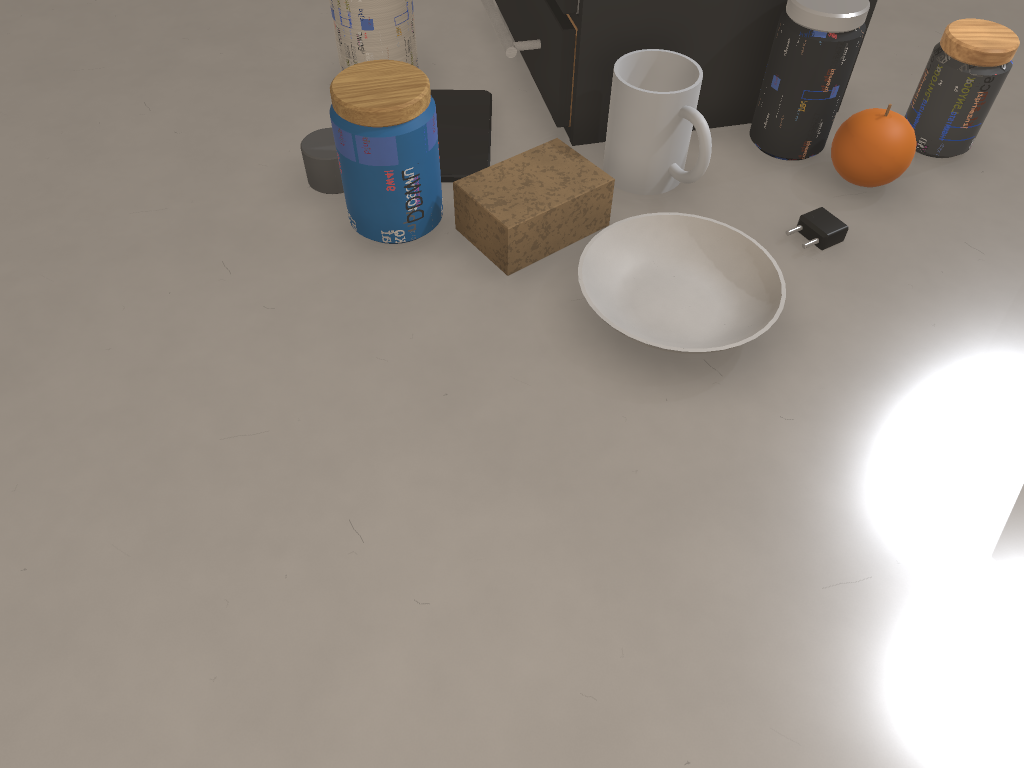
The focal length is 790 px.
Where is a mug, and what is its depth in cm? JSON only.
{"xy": [654, 122], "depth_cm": 64.1}
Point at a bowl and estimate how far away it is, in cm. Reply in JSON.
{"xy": [681, 282], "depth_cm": 61.6}
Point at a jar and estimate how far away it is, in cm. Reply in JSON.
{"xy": [387, 150], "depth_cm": 57.7}
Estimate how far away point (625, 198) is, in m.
0.692
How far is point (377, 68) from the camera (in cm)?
59.2
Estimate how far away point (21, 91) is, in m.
0.798
